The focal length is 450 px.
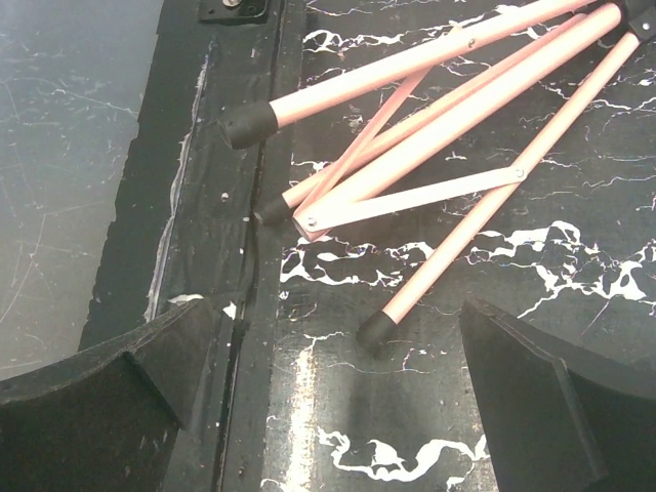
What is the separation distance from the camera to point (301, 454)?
0.936 ft

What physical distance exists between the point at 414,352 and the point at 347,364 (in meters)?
0.05

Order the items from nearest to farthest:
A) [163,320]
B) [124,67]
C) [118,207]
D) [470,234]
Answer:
1. [163,320]
2. [470,234]
3. [118,207]
4. [124,67]

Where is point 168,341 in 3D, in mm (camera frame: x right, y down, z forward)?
(-40, 24, 114)

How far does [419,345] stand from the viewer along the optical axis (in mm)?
298

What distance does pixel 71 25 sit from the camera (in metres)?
0.47

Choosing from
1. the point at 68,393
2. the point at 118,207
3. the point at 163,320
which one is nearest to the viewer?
the point at 68,393

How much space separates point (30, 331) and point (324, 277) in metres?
0.23

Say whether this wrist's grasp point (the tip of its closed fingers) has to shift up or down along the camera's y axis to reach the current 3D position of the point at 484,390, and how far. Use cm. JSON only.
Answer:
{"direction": "down", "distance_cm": 2.0}

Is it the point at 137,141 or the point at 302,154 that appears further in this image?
the point at 137,141

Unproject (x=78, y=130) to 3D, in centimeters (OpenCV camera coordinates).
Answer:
(-23.0, -10.6, 41.5)

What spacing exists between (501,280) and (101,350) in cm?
26.8

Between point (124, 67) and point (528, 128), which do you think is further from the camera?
point (124, 67)

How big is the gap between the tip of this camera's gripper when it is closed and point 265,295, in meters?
0.19

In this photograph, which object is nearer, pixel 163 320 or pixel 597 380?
pixel 597 380

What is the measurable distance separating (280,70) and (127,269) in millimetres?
219

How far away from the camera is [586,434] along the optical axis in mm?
72

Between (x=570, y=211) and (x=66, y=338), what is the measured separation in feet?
1.27

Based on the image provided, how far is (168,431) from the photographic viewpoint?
11.4cm

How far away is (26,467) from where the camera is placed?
0.06 m

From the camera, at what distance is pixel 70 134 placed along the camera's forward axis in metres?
0.41

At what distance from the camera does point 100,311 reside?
343 mm

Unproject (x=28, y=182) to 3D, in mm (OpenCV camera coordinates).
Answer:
(-267, -56, 401)

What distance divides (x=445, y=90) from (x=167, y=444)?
0.34 metres

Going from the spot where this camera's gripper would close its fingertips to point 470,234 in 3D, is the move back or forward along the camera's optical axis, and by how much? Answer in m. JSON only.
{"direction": "forward", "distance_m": 0.133}

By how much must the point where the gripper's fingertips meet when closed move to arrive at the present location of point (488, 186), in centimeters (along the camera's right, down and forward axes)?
(9.7, -5.8, 12.4)

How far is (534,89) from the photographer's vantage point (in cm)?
35.7
